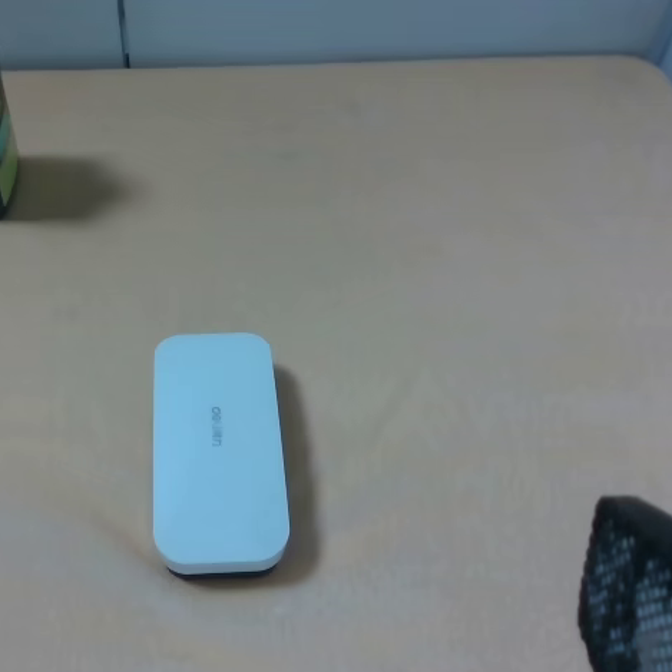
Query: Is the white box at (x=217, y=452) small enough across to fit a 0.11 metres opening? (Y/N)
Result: Y
